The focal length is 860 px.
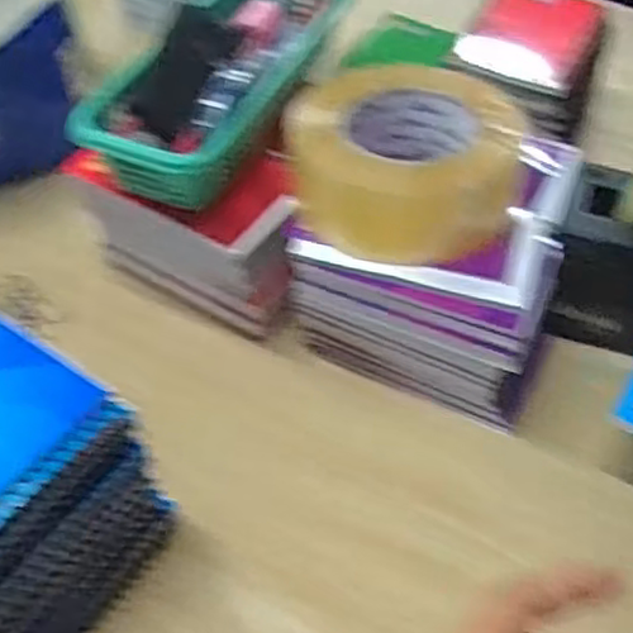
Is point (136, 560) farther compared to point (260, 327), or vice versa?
point (260, 327)

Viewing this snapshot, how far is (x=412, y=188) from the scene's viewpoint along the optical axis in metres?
0.478

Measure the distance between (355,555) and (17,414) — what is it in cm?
20.8

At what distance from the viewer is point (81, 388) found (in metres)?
0.374

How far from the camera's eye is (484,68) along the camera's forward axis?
640 mm

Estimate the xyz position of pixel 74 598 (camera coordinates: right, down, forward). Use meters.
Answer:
(-0.115, 0.134, 0.414)

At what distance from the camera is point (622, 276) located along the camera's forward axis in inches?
20.70

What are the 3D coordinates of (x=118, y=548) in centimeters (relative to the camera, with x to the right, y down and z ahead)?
(-9.8, 11.5, 43.2)

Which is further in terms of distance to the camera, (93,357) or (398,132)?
(93,357)

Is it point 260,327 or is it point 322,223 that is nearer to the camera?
point 322,223

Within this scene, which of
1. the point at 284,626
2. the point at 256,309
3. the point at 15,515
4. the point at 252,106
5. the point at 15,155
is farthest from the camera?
the point at 15,155

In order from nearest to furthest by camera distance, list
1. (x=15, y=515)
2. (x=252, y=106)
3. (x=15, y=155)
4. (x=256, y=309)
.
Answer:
(x=15, y=515), (x=252, y=106), (x=256, y=309), (x=15, y=155)

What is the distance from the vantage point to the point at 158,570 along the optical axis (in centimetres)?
46.4

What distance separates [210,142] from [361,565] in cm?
25.0

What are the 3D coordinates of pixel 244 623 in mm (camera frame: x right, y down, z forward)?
(-37, 159, 448)

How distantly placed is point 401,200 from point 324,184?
45mm

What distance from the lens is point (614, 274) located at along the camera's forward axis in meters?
0.529

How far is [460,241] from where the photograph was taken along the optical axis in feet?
1.573

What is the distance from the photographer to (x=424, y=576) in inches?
18.40

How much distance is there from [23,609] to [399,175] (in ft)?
0.941

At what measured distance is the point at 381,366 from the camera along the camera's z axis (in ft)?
1.763

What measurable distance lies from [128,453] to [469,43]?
41.9cm

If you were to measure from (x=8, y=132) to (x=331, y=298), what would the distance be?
0.928ft
